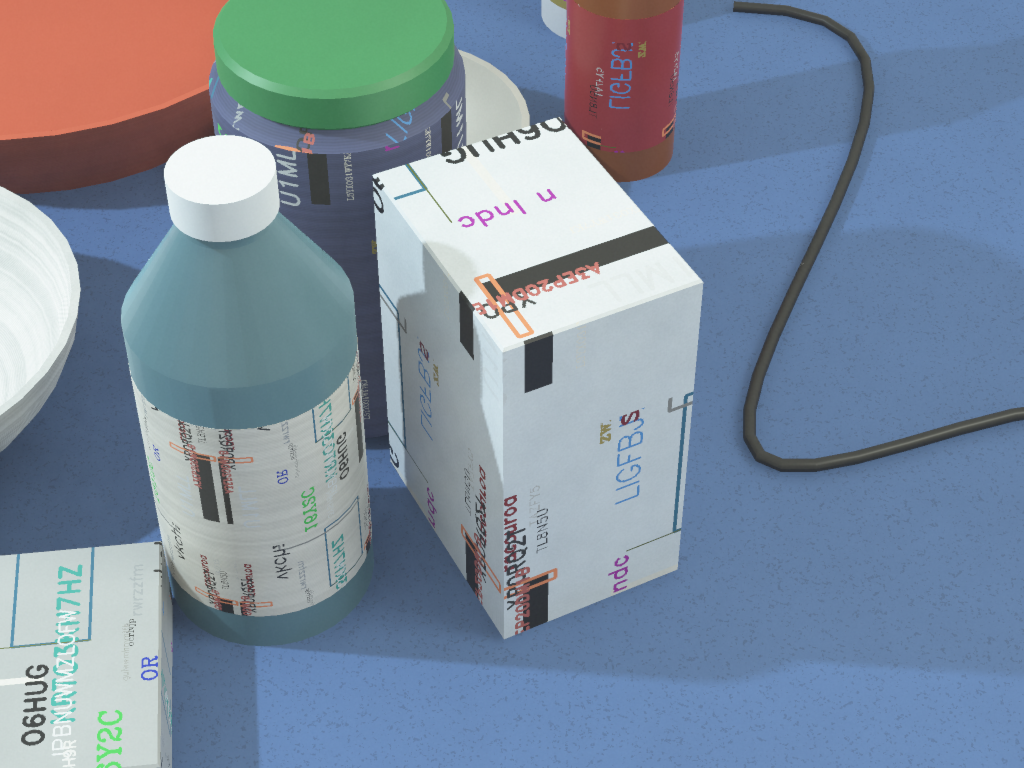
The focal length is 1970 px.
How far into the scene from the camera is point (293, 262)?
0.546m

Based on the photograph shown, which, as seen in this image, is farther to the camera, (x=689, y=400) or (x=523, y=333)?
(x=689, y=400)

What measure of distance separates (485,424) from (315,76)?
117 millimetres

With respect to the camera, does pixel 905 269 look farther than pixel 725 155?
No

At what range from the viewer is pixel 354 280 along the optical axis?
63.0 centimetres

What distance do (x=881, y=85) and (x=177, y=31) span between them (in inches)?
11.98

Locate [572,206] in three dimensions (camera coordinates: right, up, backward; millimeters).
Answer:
(18, 52, -580)

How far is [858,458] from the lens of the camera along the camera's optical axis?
676 mm

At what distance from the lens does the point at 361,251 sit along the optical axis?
0.621 metres

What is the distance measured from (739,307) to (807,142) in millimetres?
107

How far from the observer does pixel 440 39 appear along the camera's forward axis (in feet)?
1.973

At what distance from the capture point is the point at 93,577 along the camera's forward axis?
607mm

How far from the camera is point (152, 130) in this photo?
76.4 centimetres

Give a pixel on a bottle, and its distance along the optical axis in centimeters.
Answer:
(250,405), 54.9 centimeters

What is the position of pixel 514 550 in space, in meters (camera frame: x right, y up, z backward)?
(0.001, -0.050, -0.597)

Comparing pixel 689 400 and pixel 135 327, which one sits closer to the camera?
pixel 135 327

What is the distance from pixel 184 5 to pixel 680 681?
0.417 metres

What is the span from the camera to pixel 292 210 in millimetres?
612
